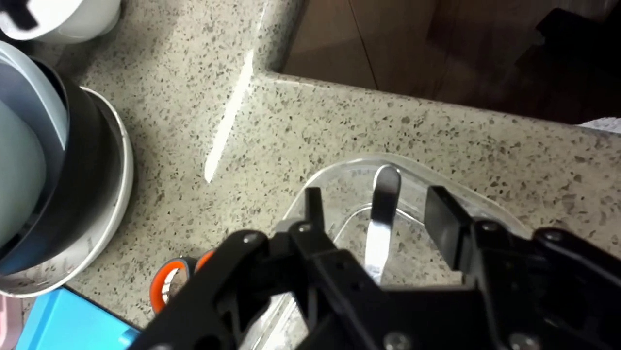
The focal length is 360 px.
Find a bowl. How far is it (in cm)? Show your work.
Location: (44, 237)
Edges: (33, 266), (90, 97)
Span in the image = √((90 − 33)² + (266 − 97)²) = 178 px
Actual span ≈ 12.7 cm
Depth = focal length × actual span ÷ span in the image = 360 × 12.7 ÷ 178 = 25.7 cm
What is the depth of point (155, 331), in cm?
8.0
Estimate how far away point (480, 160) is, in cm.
22.2
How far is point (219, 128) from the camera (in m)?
0.289
